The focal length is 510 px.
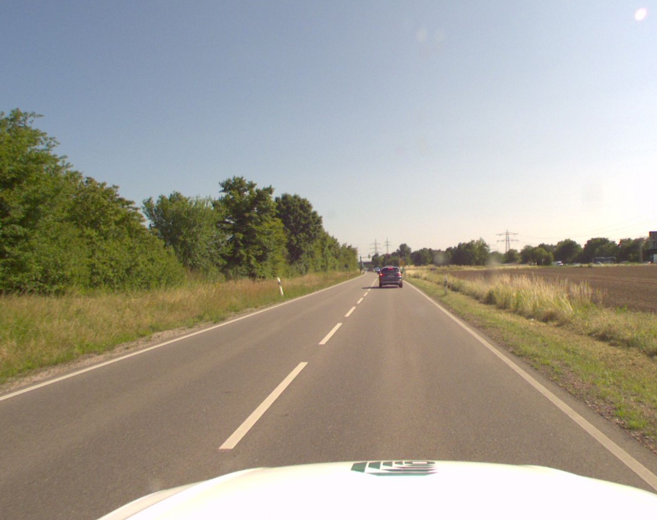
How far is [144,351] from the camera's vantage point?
32.8 feet

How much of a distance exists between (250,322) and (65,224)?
574 centimetres

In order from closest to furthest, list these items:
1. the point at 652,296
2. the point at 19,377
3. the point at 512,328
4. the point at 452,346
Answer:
the point at 19,377 → the point at 452,346 → the point at 512,328 → the point at 652,296

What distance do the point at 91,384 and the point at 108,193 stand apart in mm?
12715

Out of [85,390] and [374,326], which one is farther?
[374,326]

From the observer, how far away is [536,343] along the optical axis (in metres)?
9.62

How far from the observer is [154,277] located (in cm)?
2058

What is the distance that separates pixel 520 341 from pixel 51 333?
358 inches

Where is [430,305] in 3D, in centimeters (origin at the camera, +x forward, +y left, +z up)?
(1989, -414, -177)

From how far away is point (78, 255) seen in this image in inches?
646

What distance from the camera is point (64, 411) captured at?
19.4ft

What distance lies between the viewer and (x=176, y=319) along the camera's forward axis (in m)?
15.2

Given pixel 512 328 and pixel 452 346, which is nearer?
pixel 452 346

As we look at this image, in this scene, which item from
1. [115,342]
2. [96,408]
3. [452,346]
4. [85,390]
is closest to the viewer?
[96,408]

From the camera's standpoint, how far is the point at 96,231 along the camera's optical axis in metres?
18.6

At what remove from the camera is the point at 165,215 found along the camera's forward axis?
32.3 m

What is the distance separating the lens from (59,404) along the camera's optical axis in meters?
6.24

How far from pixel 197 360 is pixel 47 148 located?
344 inches

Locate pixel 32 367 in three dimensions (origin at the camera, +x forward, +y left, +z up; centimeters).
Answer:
(869, 460, -168)

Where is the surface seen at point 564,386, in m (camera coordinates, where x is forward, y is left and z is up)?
(6.13, -2.98, -1.57)

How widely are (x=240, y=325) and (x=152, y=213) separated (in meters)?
19.8

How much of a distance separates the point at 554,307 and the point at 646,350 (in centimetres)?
577

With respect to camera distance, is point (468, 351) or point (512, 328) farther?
point (512, 328)
